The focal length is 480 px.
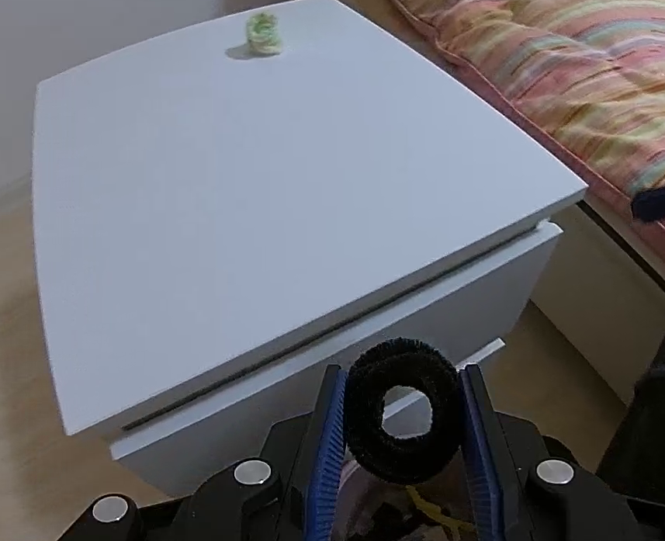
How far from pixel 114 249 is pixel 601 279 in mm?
536

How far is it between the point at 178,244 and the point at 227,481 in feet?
0.677

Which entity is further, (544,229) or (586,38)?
(586,38)

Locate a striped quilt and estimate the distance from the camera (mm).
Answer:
(630, 67), 505 mm

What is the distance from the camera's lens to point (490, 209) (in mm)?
275

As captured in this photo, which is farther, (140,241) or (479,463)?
(140,241)

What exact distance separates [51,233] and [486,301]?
1.021ft

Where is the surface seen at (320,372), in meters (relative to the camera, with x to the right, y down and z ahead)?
(-0.008, 0.061, 0.281)

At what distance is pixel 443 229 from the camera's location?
0.266 m

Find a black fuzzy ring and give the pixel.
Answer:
(365,438)

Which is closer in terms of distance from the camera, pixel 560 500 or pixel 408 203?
pixel 560 500

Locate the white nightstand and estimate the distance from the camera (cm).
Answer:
[241, 205], 28.2 cm

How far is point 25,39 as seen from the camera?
0.752m

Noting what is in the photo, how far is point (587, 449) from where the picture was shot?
0.622 meters

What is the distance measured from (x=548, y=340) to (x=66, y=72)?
794 mm

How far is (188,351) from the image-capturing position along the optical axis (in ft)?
0.729

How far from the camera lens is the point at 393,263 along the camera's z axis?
0.253 meters

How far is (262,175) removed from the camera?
0.298 meters

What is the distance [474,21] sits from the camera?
1.966ft

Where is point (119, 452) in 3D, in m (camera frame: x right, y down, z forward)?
(-0.122, 0.100, 0.235)

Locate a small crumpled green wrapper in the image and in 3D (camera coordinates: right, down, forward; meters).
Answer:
(262, 32), at (-0.067, -0.207, 0.381)
